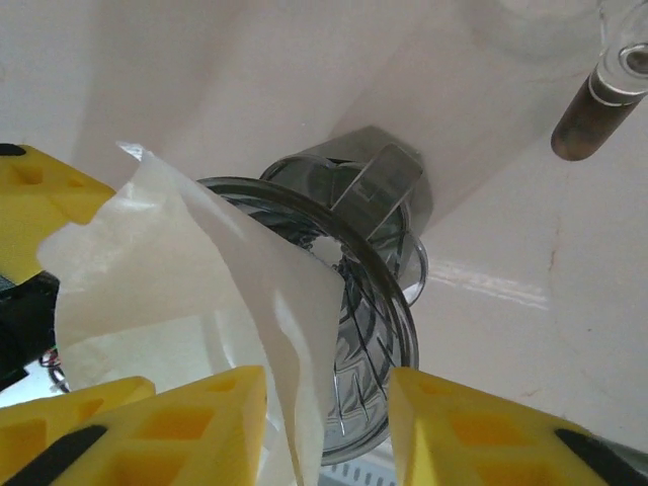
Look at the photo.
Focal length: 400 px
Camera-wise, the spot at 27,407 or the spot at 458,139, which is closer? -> spot at 27,407
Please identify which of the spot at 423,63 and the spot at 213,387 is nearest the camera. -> spot at 213,387
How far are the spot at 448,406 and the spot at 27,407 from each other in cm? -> 9.5
